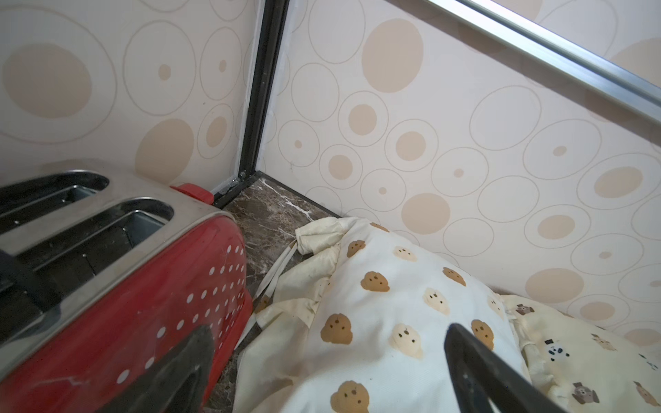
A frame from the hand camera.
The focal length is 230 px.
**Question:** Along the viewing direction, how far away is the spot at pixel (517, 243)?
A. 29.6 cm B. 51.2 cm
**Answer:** B

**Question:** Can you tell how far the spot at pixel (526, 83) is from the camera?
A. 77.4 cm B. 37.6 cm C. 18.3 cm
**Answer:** B

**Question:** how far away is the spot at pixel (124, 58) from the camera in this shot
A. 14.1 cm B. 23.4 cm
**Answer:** B

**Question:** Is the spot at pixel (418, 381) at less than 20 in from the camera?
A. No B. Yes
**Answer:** B

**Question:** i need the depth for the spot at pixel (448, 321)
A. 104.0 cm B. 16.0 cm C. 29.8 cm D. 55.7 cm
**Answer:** C

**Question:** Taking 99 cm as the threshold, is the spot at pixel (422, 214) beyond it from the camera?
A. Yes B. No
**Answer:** B

